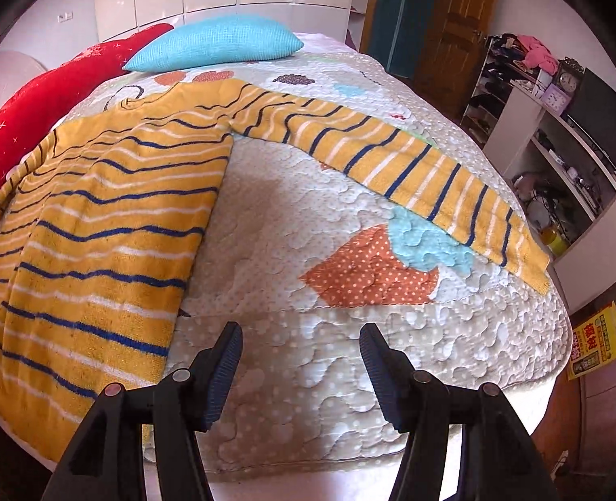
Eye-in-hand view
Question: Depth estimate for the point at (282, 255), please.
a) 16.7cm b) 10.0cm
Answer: a)

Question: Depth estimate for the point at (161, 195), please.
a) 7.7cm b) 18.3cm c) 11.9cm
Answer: b)

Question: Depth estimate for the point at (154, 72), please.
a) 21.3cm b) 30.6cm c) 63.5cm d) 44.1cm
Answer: d)

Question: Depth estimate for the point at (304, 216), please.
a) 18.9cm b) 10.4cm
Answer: a)

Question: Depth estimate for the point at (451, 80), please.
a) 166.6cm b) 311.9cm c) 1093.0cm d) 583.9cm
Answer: a)

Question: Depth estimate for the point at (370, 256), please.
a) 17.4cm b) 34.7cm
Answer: a)

